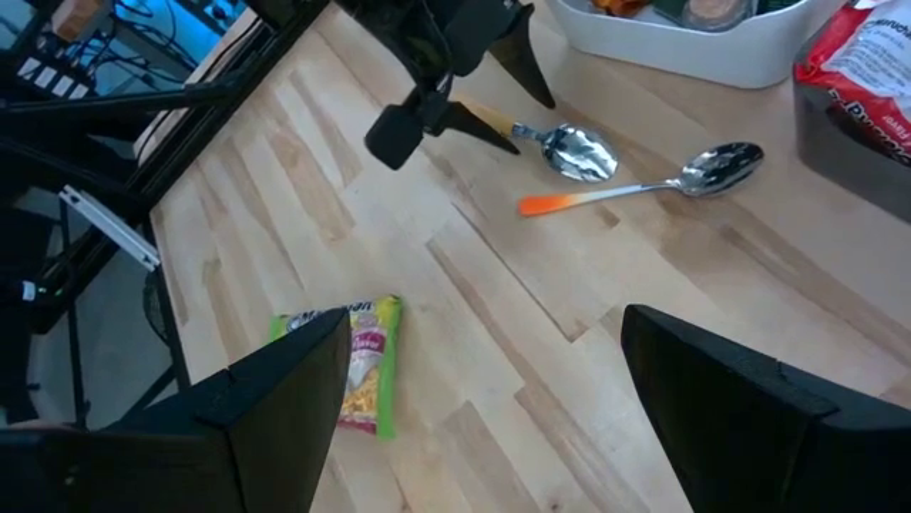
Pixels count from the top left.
In the displayed image, does the white bin at pixel (742,57) lie down or up relative to the snack bag at pixel (365,415)? Up
To narrow the gripper's gap from the white bin at pixel (742,57), is a move to the left or to the right needed? Right
As pictured, is the snack bag at pixel (365,415) to the right or the left of the gripper fingers? Left
The snack bag at pixel (365,415) is the destination. Which way should the spoon at pixel (726,164) be pushed: left or right? Left
Which direction in the image, down or up, should the spoon at pixel (726,164) be moved toward the snack bag at pixel (365,415)? Down
